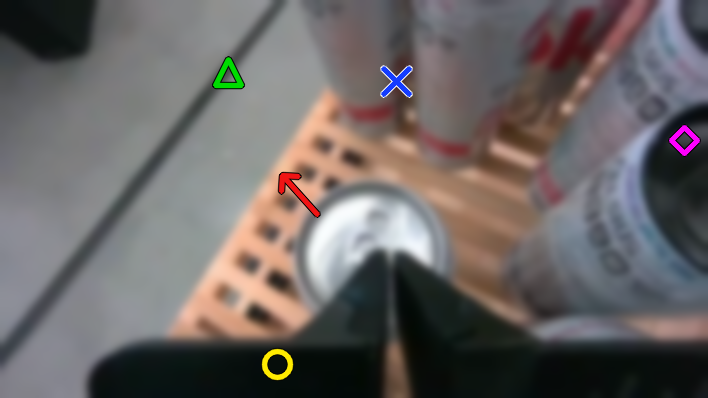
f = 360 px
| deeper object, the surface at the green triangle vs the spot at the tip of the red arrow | surface at the green triangle |
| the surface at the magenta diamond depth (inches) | 3.7 |
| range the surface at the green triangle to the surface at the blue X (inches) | 63.9 |
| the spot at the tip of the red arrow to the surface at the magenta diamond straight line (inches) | 9.4 |
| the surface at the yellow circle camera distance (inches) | 1.4 |
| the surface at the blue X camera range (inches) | 8.6 |
